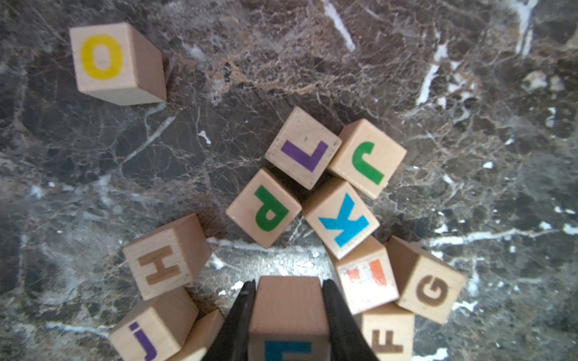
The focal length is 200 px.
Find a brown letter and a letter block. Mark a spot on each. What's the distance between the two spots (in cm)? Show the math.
Brown letter: at (153, 257), depth ≈ 10.6 cm
Letter block: at (119, 72), depth ≈ 10.0 cm
Difference across the image ≈ 8.9 cm
Depth difference = 10.6 − 10.0 = 0.6 cm
Straight-line distance = √(difference across the image² + depth difference²) = √(8.9² + 0.6²) = 8.9 cm
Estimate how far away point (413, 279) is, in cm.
11.0
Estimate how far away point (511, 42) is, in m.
0.131
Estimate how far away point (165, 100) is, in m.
0.129
